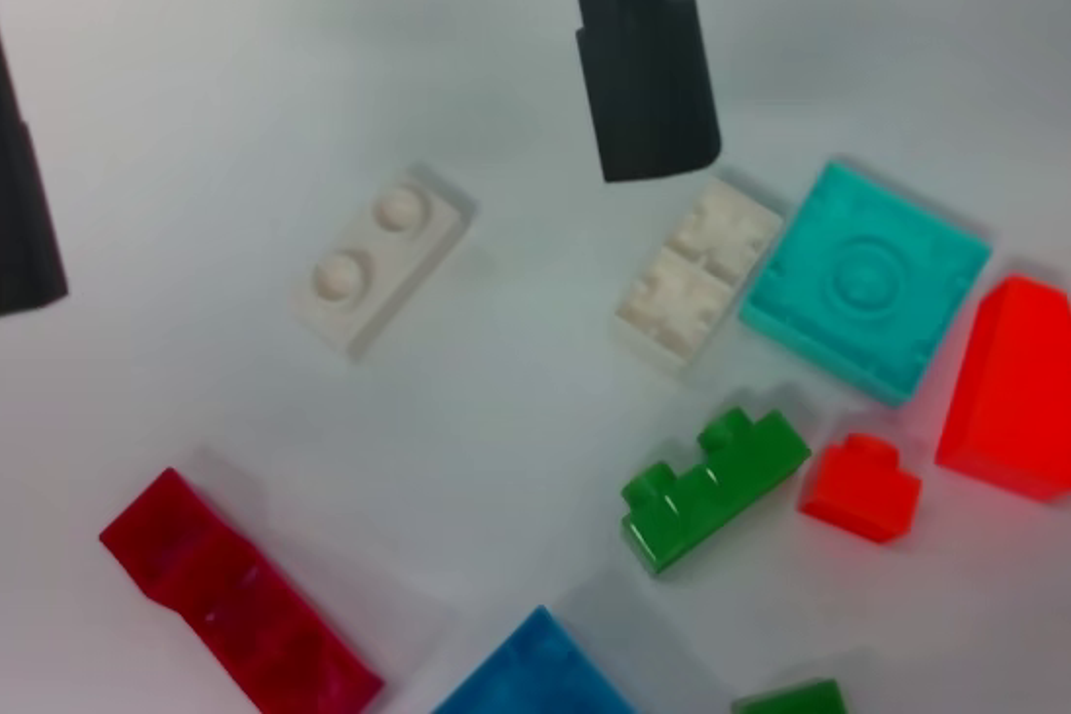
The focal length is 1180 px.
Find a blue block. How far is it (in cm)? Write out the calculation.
Location: (869, 276)
Endpoints: (784, 237), (946, 328)
Span in the image = √((946 - 784)² + (328 - 237)²) = 186 px
Actual span ≈ 3.1 cm
Depth = focal length × actual span / span in the image = 1180 × 3.1 / 186 = 19.7 cm
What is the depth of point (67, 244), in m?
0.215
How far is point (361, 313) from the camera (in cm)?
20.1
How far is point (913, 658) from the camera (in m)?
0.191
